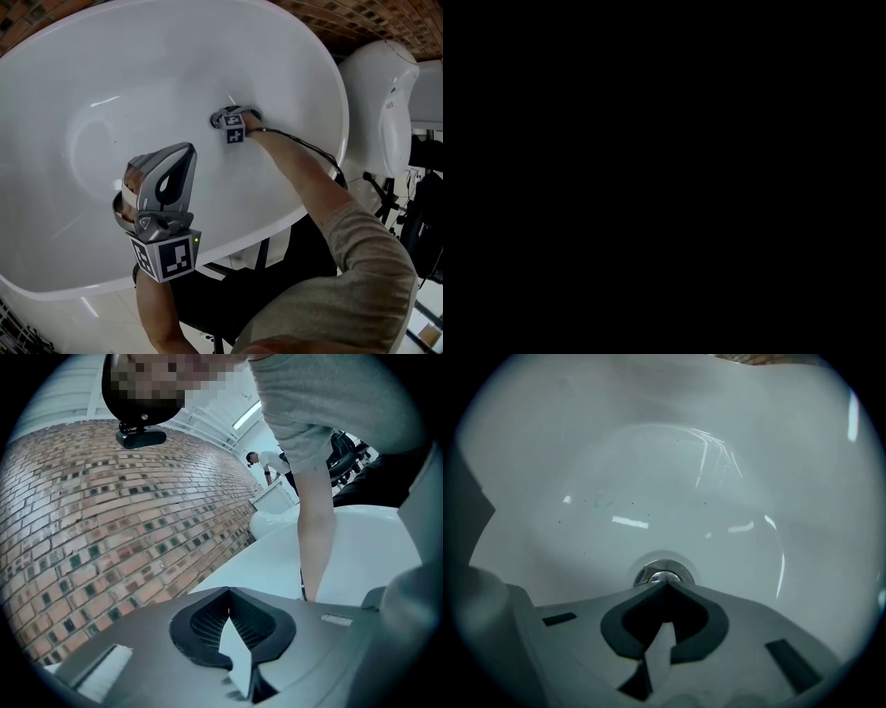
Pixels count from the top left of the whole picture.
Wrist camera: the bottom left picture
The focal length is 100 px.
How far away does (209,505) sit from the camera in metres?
0.790

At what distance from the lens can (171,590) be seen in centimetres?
37.4

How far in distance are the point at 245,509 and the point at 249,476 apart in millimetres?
1705

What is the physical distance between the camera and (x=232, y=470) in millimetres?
1682

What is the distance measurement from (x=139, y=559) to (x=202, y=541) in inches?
13.17

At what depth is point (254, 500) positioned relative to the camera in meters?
1.381

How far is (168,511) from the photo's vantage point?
0.534 m

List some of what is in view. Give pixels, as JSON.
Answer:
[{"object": "person", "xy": [266, 463]}, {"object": "brick wall", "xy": [104, 506]}]

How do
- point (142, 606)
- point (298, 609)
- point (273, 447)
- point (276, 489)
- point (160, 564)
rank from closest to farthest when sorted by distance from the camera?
point (298, 609)
point (142, 606)
point (160, 564)
point (276, 489)
point (273, 447)

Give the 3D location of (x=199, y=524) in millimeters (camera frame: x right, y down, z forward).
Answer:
(-147, -46, 636)

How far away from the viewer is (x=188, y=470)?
82.4 centimetres

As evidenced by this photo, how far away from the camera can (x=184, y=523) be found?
570 mm

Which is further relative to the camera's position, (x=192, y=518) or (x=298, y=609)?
(x=192, y=518)

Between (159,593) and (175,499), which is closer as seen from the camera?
(159,593)

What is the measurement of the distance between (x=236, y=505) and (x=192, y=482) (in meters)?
0.510

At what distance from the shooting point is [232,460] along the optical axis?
208.0cm

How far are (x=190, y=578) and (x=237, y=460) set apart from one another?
3.027m

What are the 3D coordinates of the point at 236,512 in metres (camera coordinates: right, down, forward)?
(0.135, -0.190, 1.015)
